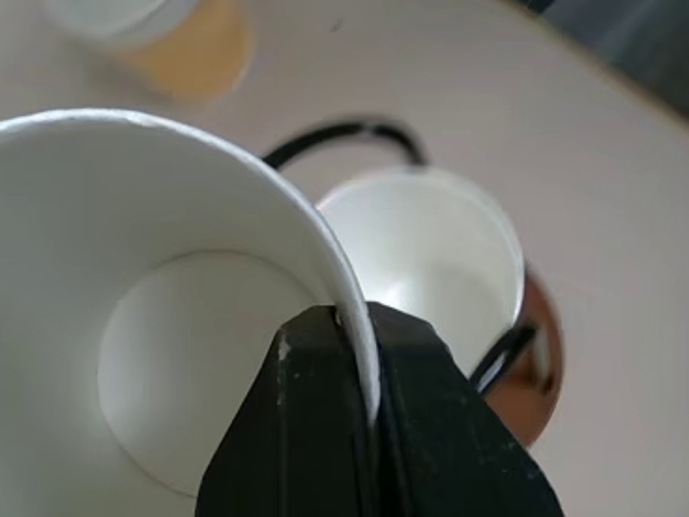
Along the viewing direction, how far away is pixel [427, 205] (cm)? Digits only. 25.2
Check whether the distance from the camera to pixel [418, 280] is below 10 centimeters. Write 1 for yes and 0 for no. 0
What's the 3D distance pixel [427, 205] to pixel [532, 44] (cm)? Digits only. 12.3
